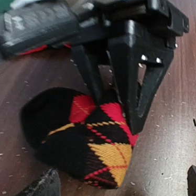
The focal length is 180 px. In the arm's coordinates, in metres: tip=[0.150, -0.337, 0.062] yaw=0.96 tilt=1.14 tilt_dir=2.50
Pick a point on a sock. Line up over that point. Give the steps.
Sock: at (81, 140)
Spot straight below the gripper: (122, 182)
Error right in the image ≈ -0.029 m
Error up in the image ≈ 0.025 m
Image right, in the arm's axes = (cos(yaw), sin(yaw)) = (cos(0.96), sin(0.96)) = (0.574, 0.819)
Image up, in the arm's axes = (-sin(yaw), cos(yaw)) = (-0.819, 0.574)
Move = error right · image right + error up · image up = -0.029 · (0.574, 0.819) + 0.025 · (-0.819, 0.574) = (-0.037, -0.009) m
Target = tip + move = (0.150, -0.337) + (-0.037, -0.009) = (0.113, -0.346) m
Length of the move = √((-0.037)² + (-0.009)²) = 0.038 m
Lined up before moving (within 0.02 m)? 0.038 ≥ 0.02, so no
